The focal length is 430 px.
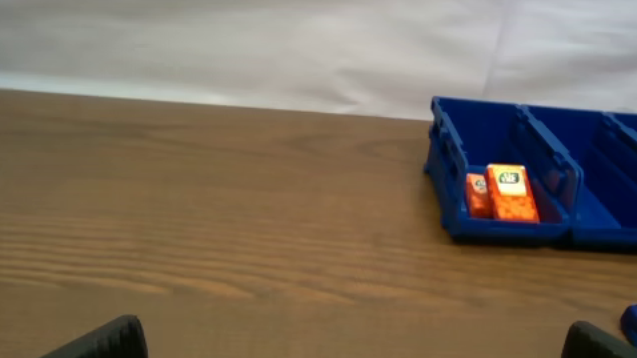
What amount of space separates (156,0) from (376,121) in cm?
31.5

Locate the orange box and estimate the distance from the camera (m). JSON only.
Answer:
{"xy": [511, 193], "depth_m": 0.377}

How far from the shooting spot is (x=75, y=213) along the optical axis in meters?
0.39

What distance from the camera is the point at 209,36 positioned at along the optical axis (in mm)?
563

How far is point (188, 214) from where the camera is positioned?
0.40 m

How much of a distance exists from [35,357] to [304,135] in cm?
35.9

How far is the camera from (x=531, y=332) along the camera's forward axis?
300mm

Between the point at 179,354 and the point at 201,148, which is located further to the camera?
the point at 201,148

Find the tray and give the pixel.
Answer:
[621,220]

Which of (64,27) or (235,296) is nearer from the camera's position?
(235,296)

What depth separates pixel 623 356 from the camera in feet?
0.23

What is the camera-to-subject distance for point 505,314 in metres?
0.31

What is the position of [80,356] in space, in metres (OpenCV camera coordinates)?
(-0.044, 0.033, 0.082)

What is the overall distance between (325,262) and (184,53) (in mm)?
370

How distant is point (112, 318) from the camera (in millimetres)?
295

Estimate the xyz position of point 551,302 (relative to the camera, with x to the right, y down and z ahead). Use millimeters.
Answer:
(182, 97, 324)

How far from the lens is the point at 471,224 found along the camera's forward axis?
0.35m

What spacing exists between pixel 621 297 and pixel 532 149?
153 millimetres

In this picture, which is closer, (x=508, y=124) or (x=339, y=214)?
(x=339, y=214)
